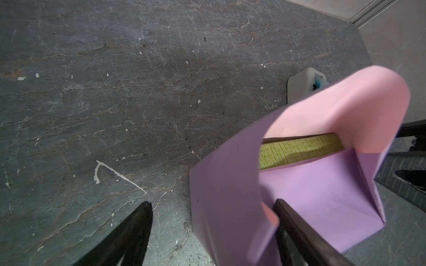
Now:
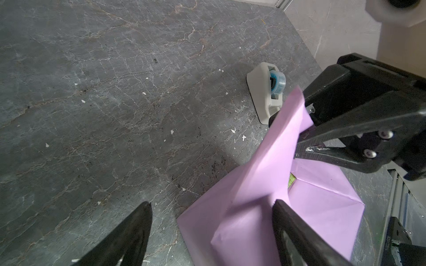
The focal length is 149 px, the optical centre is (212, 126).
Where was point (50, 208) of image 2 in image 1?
[96, 118]
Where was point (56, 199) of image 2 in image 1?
[101, 114]
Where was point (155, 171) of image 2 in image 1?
[174, 127]
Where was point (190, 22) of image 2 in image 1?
[247, 15]
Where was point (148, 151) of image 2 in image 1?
[174, 108]
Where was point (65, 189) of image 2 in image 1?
[108, 110]
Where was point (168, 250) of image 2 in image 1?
[163, 193]
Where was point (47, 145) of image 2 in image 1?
[107, 75]
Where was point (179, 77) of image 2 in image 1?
[221, 59]
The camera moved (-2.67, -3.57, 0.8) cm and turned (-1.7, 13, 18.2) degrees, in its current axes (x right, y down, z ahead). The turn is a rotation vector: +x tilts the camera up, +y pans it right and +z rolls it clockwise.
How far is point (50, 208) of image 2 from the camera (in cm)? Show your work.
Match in image 1: (96, 118)
Lens distortion: small, but non-square pixels can throw off triangulation
Depth ≈ 14.4 cm
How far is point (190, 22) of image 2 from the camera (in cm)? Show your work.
Match in image 1: (247, 15)
Lens distortion: small, but non-square pixels can throw off triangulation
Depth ≈ 32.9 cm
